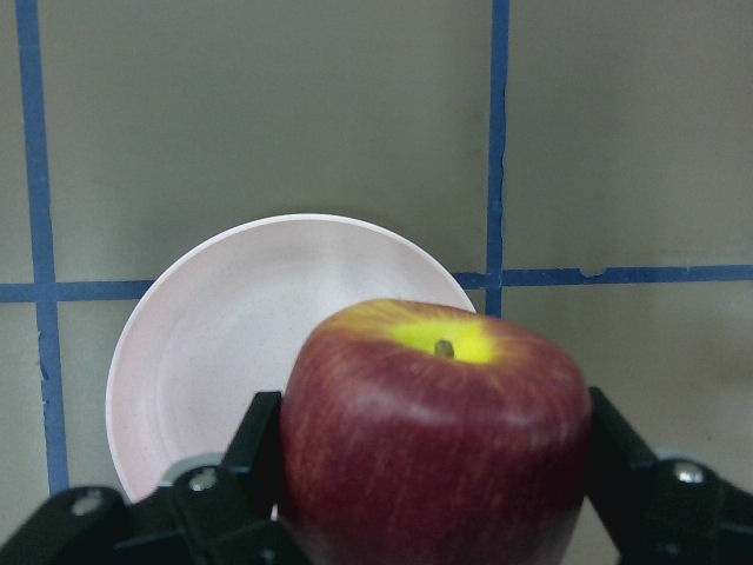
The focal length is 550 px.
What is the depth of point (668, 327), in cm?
33.9
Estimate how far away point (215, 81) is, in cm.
28.2
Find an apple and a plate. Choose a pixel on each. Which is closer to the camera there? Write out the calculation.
Apple: pixel (435, 436), depth ≈ 10.3 cm
Plate: pixel (222, 340), depth ≈ 29.1 cm
Compare the depths: 10.3 < 29.1
Closer: apple
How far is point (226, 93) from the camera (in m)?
0.284
